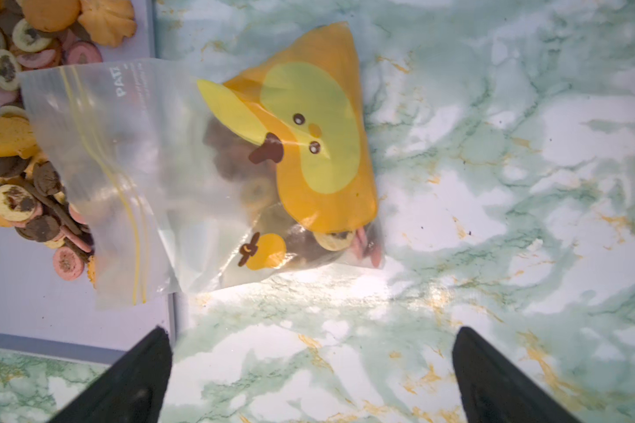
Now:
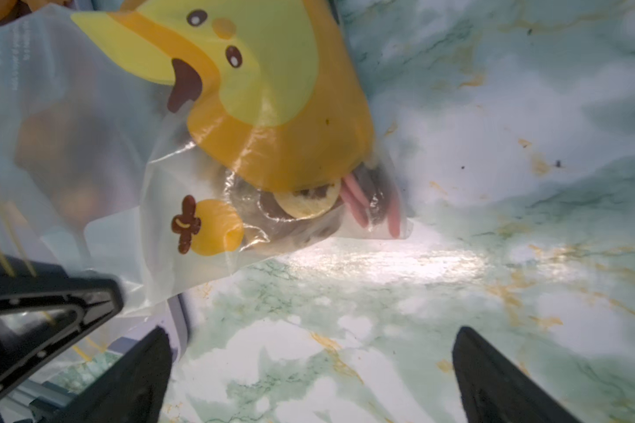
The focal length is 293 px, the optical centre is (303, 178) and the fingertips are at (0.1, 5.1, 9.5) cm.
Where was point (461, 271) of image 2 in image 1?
[412, 290]
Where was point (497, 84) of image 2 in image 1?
[445, 185]
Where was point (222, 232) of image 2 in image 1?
[269, 255]
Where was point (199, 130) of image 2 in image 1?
[285, 188]
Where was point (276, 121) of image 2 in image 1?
[332, 190]
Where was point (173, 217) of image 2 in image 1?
[243, 244]
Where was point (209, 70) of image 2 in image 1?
[292, 148]
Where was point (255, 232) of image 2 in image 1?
[296, 257]
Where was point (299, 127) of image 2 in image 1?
[344, 194]
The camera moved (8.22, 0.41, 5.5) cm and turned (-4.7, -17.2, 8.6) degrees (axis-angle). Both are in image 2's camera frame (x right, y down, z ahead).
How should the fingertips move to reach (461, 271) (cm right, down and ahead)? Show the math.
In image 1: (412, 290)
Lens distortion: small
With the camera's turn undone = (412, 290) rotated by (4.7, 17.2, -8.6) degrees = (541, 254)
Parallax in x = 541 - 461 = 80 px
Pixels from centre = 541 - 303 = 238 px
Depth = (focal length × move right - pixels from centre × move ahead) / parallax = (293 × 8.22 - 238 × 5.5) / 80 = (2408.46 - 1309) / 80 = 1099.46 / 80 = 13.7 cm
Right of the camera ≈ 7.3 cm
Down from the camera ≈ 4.1 cm
Offset = (right, down, depth) - fingertips = (7.3, 4.1, 13.7) - (0.1, 5.1, 9.5) = (7.2, -1.0, 4.2) cm
Would closing now pinch that exact spot? no
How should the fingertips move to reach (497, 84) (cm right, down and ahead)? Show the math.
In image 1: (445, 185)
Lens distortion: small
With the camera's turn undone = (445, 185) rotated by (4.7, 17.2, -8.6) degrees = (575, 126)
Parallax in x = 575 - 497 = 78 px
Pixels from centre = 575 - 303 = 272 px
Depth = (focal length × move right - pixels from centre × move ahead) / parallax = (293 × 8.22 - 272 × 5.5) / 78 = (2408.46 - 1496) / 78 = 912.46 / 78 = 11.7 cm
Right of the camera ≈ 7.7 cm
Down from the camera ≈ -3.5 cm
Offset = (right, down, depth) - fingertips = (7.7, -3.5, 11.7) - (0.1, 5.1, 9.5) = (7.6, -8.6, 2.2) cm
Would closing now pinch that exact spot? no
